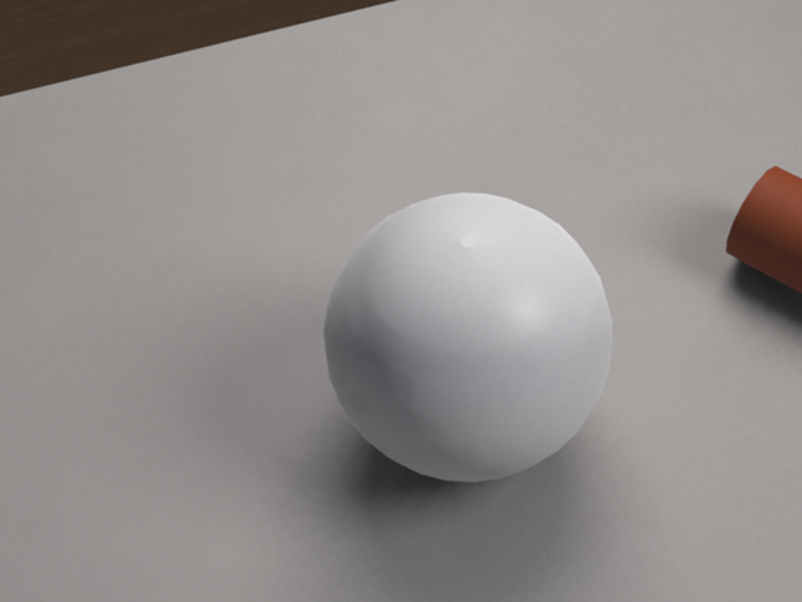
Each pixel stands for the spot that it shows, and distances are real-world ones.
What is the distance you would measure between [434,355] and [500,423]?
19 millimetres

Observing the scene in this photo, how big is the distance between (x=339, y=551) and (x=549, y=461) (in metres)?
0.05

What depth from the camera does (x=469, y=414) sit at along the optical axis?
279 millimetres

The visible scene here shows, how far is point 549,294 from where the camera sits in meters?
0.28

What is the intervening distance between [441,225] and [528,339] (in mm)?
30

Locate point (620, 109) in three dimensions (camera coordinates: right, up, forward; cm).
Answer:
(6.1, 5.3, 39.5)

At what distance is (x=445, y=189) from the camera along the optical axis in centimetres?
37.7

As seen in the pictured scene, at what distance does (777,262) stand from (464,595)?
112 millimetres

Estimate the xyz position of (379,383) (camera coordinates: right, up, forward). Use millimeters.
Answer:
(-4, -17, 283)

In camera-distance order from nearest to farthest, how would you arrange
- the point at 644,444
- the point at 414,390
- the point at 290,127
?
the point at 414,390
the point at 644,444
the point at 290,127

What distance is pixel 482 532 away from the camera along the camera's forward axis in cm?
31.2

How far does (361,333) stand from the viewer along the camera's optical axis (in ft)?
0.94

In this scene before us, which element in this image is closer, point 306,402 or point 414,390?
point 414,390

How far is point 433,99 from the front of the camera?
39.9 centimetres

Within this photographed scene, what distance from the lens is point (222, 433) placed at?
1.082 feet

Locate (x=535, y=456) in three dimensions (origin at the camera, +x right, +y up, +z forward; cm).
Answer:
(2.8, -3.2, 29.3)

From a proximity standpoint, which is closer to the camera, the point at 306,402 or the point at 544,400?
the point at 544,400

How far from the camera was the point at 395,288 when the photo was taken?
11.08 inches

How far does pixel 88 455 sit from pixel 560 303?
11.9 centimetres

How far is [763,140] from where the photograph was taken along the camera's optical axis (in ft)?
1.26

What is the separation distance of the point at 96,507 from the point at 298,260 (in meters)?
0.08

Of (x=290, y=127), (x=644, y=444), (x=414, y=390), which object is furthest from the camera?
(x=290, y=127)
